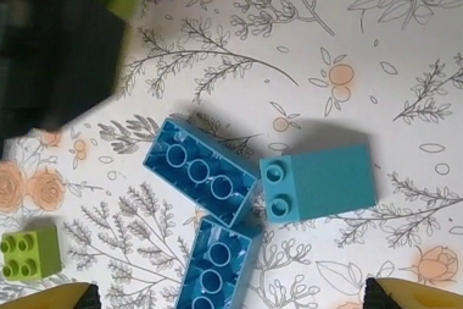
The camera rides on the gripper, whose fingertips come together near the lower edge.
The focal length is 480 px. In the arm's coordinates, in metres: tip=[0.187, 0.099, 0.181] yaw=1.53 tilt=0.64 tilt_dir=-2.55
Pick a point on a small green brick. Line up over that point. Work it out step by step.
Small green brick: at (32, 252)
Going straight down, the gripper lands at: (352, 209)
Offset right in the picture ≈ -0.207 m
Offset up in the picture ≈ -0.035 m
Picture right, in the arm's axes = (cos(yaw), sin(yaw)) = (cos(1.53), sin(1.53)) = (0.041, 0.999)
Picture up, in the arm's axes = (-sin(yaw), cos(yaw)) = (-0.999, 0.041)
Move = offset right * picture right + offset up * picture up = -0.207 * (0.041, 0.999) + (-0.035) * (-0.999, 0.041) = (0.026, -0.208) m
Goal = tip + move = (0.187, 0.099) + (0.026, -0.208) = (0.213, -0.109) m
Distance to move = sqrt(0.026^2 + (-0.208)^2) = 0.210 m
Lined up before the move (within 0.02 m)? 0.210 >= 0.02, so no
